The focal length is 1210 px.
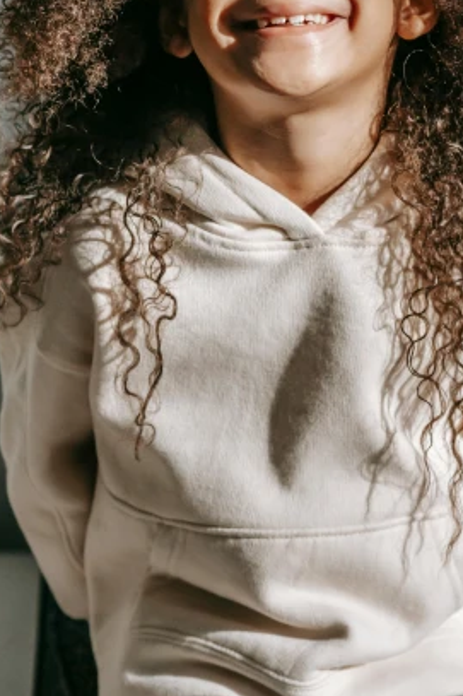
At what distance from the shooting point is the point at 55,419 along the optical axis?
2.65 ft

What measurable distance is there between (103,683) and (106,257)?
0.29 metres

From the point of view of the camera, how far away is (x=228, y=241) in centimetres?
73

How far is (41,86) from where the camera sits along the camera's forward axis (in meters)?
0.71

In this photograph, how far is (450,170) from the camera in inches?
28.5

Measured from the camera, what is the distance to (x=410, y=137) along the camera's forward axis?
727 mm

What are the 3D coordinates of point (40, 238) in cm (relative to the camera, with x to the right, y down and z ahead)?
(-12, -7, 76)

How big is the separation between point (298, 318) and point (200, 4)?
0.64 ft

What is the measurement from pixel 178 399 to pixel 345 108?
0.21m

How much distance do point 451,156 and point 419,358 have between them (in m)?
0.12

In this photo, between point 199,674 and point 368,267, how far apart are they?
0.28m

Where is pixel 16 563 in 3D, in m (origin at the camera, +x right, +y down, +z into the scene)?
(-0.20, 0.20, 1.14)

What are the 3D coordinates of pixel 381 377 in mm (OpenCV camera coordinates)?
(91, 17, 746)

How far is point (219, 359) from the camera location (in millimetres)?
748

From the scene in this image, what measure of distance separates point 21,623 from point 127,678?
0.94 ft

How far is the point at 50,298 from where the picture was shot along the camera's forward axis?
0.77m

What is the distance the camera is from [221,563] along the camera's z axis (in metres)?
0.77

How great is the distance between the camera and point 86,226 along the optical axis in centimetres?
75
